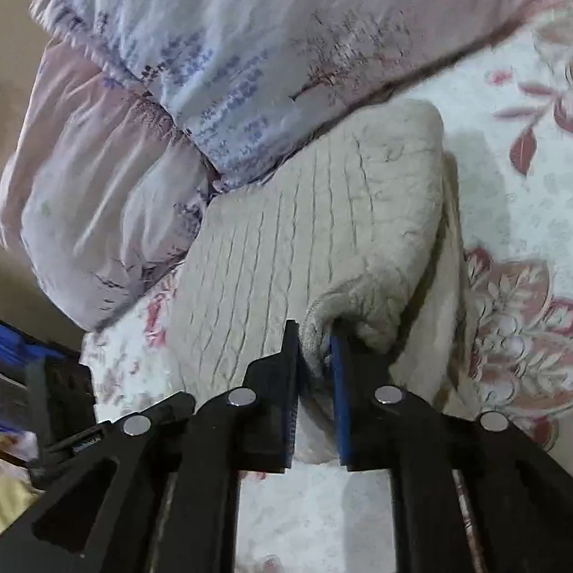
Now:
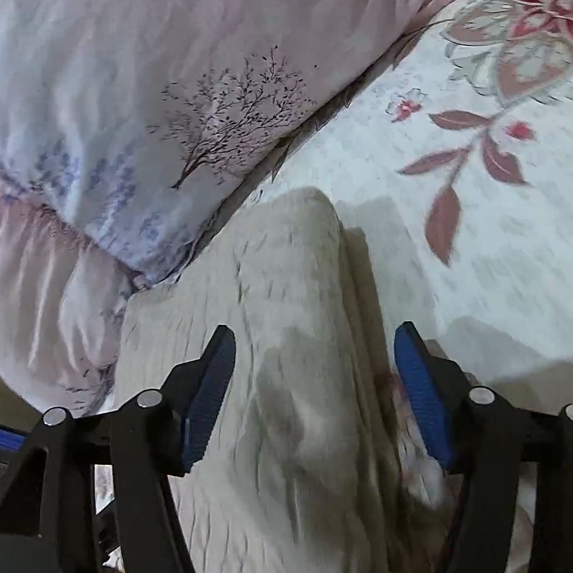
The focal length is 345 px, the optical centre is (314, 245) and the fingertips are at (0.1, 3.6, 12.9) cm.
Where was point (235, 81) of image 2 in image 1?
[373, 23]
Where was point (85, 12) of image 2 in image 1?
out of view
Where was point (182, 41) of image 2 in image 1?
out of view
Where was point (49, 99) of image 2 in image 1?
out of view
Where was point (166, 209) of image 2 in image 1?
[276, 116]
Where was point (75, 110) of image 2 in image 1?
[225, 10]
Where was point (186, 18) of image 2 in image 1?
out of view
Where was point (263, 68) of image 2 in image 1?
[398, 19]
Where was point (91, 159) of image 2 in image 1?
[225, 54]
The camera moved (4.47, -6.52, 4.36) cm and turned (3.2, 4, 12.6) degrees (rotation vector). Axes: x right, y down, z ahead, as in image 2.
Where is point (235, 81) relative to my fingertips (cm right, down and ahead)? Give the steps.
Match in image 1: (373, 23)
Lens distortion: too large to triangulate
Estimated depth: about 20.8 cm
Right of the camera: about -5.2 cm
Down from the camera: about -10.9 cm
From the fingertips = (right, down, depth) - fingertips = (-5.2, -10.9, 20.8) - (0.1, 3.6, 12.9) = (-5.3, -14.5, 7.9) cm
Is that point where the fingertips would close? no
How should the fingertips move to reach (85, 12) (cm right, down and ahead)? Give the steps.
Match in image 1: out of view, so can't triangulate
Estimated depth: about 14.9 cm
Right of the camera: about -15.1 cm
Down from the camera: about -15.3 cm
From the fingertips = (right, down, depth) - fingertips = (-15.1, -15.3, 14.9) - (0.1, 3.6, 12.9) = (-15.2, -18.9, 2.0) cm
Is that point where the fingertips would close? no
